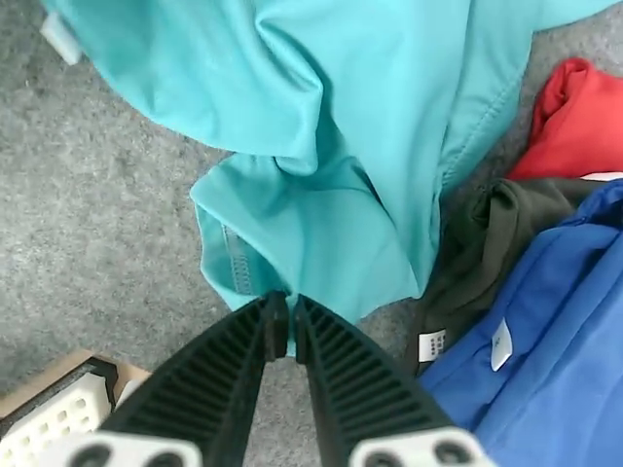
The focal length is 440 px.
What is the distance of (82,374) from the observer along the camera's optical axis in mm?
222

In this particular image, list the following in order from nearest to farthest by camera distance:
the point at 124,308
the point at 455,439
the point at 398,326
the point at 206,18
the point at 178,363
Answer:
the point at 455,439
the point at 178,363
the point at 206,18
the point at 124,308
the point at 398,326

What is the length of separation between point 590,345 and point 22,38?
259 millimetres

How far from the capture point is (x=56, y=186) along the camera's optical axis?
202 mm

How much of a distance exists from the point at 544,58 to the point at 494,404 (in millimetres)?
170

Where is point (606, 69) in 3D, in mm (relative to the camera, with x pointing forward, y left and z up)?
(231, -151, 87)

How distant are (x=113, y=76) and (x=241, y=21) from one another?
0.06 m

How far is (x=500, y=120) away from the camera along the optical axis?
19.8 cm

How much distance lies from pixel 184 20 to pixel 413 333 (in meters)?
0.17

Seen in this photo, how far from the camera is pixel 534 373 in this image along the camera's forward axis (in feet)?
0.56

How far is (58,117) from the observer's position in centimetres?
19.6

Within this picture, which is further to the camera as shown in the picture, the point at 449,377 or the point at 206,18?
the point at 449,377

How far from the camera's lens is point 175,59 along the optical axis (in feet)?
0.57

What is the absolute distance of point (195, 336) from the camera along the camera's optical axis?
0.22 m

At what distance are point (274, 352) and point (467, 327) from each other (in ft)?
0.38

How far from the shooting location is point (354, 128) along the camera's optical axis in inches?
6.96

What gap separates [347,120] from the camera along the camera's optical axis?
0.18 m

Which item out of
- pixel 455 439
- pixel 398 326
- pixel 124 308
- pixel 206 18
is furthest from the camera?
pixel 398 326

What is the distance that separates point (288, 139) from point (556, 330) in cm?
12.6

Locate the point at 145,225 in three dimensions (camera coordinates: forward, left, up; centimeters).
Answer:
(21.2, 8.4, 0.4)

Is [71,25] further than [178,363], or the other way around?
[71,25]

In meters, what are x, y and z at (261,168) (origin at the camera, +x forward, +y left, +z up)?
(0.185, 0.025, 0.028)
